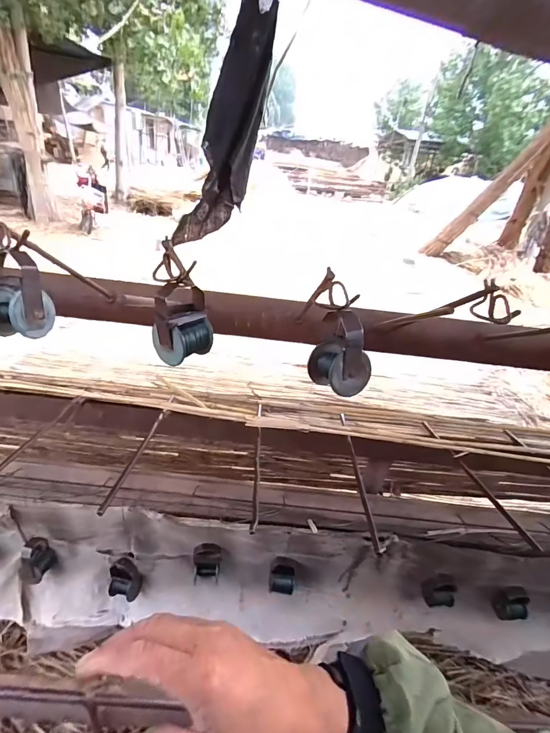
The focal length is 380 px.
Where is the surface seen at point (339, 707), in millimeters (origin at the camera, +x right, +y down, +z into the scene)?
(41, 223, 239)

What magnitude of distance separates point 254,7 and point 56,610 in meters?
2.507

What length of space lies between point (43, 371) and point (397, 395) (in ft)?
8.001

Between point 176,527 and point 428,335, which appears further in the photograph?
point 428,335

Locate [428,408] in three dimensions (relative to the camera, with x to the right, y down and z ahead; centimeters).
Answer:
(104.3, 29.2, 260.6)

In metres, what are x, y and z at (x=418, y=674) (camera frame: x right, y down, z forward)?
(0.100, 0.217, 0.260)

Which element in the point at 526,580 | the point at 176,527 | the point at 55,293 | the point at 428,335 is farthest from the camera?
the point at 526,580

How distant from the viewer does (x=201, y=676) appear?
0.212 m

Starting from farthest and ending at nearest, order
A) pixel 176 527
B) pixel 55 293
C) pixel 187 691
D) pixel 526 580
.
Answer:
1. pixel 526 580
2. pixel 176 527
3. pixel 55 293
4. pixel 187 691

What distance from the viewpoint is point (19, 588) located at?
0.720 meters

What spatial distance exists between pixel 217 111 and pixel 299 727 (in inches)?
93.50

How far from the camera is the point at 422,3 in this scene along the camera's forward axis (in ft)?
4.533

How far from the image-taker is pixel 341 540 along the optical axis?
0.682 m

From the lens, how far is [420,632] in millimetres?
810

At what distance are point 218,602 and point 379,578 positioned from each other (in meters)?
0.321

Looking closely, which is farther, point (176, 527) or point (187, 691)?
point (176, 527)

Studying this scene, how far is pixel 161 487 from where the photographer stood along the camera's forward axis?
64.8 centimetres

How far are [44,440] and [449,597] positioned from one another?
93.1cm

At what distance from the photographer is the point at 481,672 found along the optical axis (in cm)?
111.6

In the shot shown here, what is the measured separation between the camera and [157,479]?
0.646m

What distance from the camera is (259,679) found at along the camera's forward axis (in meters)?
0.232

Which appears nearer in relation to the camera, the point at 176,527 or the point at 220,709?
the point at 220,709

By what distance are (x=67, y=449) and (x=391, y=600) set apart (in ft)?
2.601
